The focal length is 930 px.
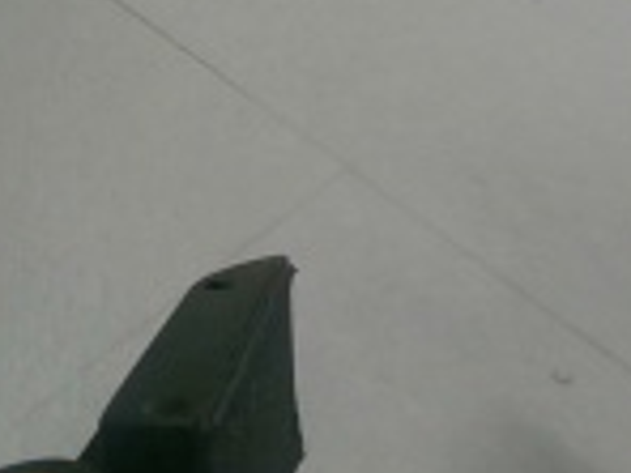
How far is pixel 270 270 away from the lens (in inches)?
3.87

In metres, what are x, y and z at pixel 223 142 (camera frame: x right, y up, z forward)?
(-0.016, 0.017, 0.175)

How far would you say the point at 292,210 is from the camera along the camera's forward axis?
0.163 meters

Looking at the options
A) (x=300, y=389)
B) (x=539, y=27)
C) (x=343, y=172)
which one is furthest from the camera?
(x=539, y=27)

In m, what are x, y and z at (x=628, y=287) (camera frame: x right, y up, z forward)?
(0.052, -0.008, 0.147)

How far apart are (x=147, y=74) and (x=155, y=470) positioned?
5.09 inches

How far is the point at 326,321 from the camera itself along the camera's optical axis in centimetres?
14.8

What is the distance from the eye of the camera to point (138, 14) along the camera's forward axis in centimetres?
20.0

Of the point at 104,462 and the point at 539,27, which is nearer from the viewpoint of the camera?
the point at 104,462

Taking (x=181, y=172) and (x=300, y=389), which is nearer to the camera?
(x=300, y=389)

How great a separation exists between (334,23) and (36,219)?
71 millimetres

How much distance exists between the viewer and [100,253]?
161 mm

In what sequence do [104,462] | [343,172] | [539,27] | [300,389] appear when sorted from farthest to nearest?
[539,27] > [343,172] > [300,389] > [104,462]

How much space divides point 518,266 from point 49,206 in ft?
0.269

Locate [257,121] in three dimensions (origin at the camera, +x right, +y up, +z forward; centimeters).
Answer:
(-1.0, 2.1, 17.8)

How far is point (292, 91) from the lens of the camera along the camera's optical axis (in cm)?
18.2

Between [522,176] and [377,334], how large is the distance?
42 millimetres

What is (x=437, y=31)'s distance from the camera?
0.624ft

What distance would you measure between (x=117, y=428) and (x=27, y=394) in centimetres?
8.0

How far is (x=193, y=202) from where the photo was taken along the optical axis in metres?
0.167

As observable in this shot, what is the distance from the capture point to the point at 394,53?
0.187 metres

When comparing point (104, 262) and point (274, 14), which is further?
point (274, 14)

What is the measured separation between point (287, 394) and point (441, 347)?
1.98 inches
